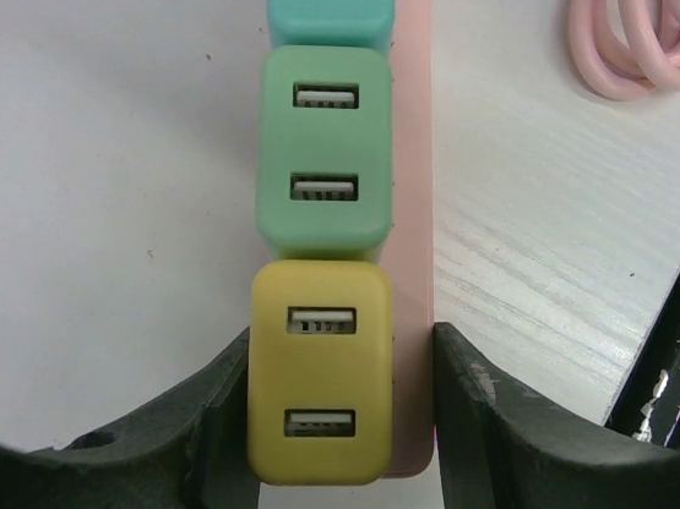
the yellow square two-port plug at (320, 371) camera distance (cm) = 9.3
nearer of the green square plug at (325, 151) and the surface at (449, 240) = green square plug at (325, 151)
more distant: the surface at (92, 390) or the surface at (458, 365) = surface at (92, 390)
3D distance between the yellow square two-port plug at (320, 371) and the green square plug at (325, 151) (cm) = 4.0
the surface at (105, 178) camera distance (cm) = 18.0
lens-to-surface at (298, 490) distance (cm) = 15.9
